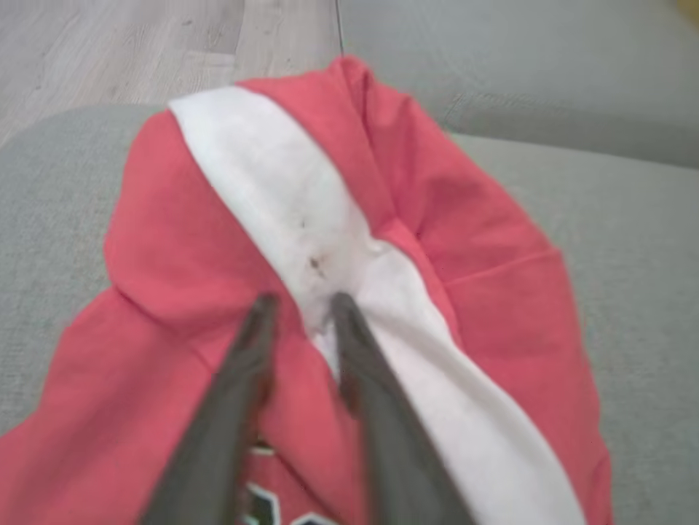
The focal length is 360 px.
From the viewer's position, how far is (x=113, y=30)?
0.860 metres

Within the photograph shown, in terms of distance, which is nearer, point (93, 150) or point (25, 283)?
point (25, 283)

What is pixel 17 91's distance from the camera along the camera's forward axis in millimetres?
680

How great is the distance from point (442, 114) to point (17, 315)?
0.429 m

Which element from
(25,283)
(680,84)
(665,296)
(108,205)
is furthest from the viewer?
(680,84)

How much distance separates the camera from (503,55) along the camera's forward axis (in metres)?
0.433

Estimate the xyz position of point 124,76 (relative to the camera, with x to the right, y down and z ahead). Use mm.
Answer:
(-524, -439, 777)

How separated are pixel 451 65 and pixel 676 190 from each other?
0.250 metres

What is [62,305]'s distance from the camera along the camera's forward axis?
0.484 feet

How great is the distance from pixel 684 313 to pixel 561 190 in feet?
0.345

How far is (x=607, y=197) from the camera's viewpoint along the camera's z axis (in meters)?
0.279

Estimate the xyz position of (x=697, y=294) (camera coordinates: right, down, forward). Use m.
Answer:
(0.217, 0.021, 0.239)

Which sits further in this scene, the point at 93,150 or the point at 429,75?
the point at 429,75

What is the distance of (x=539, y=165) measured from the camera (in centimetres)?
28.6

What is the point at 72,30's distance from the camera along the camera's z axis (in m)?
0.825

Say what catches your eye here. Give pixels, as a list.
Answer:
- garment (188,240)

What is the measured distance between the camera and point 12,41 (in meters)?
0.759

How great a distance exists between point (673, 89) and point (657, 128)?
77 millimetres
